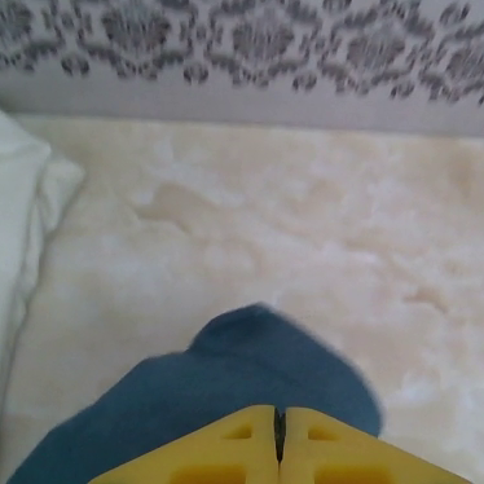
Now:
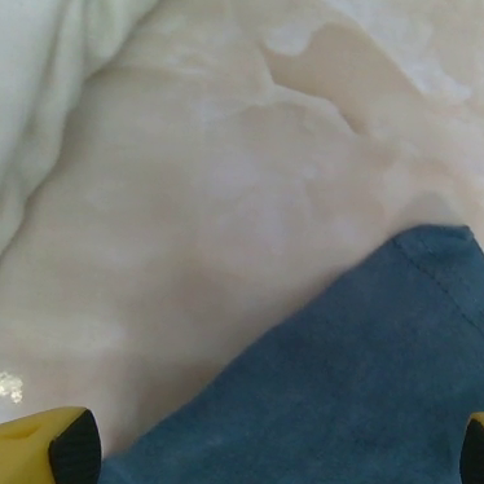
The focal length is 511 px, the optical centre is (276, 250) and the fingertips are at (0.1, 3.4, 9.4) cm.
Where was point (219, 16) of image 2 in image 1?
[105, 193]
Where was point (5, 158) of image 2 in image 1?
[14, 287]
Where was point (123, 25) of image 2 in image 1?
[58, 211]
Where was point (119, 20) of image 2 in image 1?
[56, 210]
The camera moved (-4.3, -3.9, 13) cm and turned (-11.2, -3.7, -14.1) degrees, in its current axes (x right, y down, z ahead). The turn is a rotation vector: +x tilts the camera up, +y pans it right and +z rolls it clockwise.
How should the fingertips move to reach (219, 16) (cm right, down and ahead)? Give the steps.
Match in image 1: (105, 193)
Lens distortion: small
Corrected for the turn = (105, 193) rotated by (11.2, 3.7, 14.1) degrees = (165, 53)
Shift in x = 165 - 219 = -54 px
Pixels from centre = 165 - 276 = -111 px
Depth = (focal length * move right - pixels from centre * move ahead) / shift = (511 * (-4.3) - (-111) * 13) / (-54) = (-2197.3 - (-1443)) / (-54) = -754.3 / (-54) = 14.0 cm
Right of the camera = (x - centre x) * depth / focal length = (219 - 276) * 14.0 / 511 = -1.6 cm
Down from the camera = (y - centre y) * depth / focal length = (16 - 250) * 14.0 / 511 = -6.4 cm
From the fingertips = (right, down, depth) - fingertips = (-1.6, -6.4, 14.0) - (0.1, 3.4, 9.4) = (-1.7, -9.8, 4.6) cm
Between the fingers? no
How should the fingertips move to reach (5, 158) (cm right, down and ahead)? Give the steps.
Match in image 1: (14, 287)
Lens distortion: small
Corrected for the turn = (14, 287) rotated by (11.2, 3.7, 14.1) degrees = (61, 128)
Shift in x = 61 - 5 = 56 px
Pixels from centre = 61 - 276 = -215 px
Depth = (focal length * move right - pixels from centre * move ahead) / shift = (511 * (-4.3) - (-215) * 13) / 56 = (-2197.3 - (-2795)) / 56 = 597.7 / 56 = 10.7 cm
Right of the camera = (x - centre x) * depth / focal length = (5 - 276) * 10.7 / 511 = -5.7 cm
Down from the camera = (y - centre y) * depth / focal length = (158 - 250) * 10.7 / 511 = -1.9 cm
From the fingertips = (right, down, depth) - fingertips = (-5.7, -1.9, 10.7) - (0.1, 3.4, 9.4) = (-5.8, -5.3, 1.3) cm
Between the fingers? no
